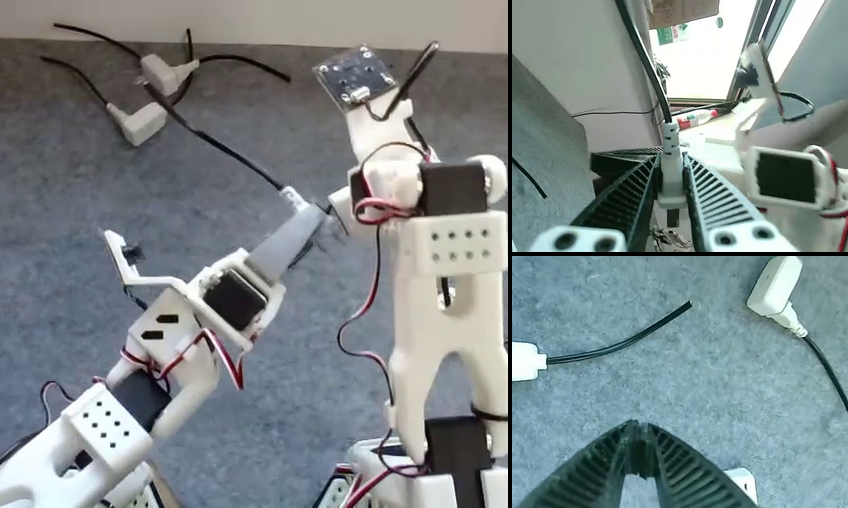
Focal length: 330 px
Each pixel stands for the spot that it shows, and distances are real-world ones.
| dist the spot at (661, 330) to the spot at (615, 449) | 186 millimeters |
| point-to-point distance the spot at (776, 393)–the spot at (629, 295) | 158 millimeters |
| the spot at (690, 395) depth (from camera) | 293 millimeters |
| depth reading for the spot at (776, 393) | 312 millimeters |
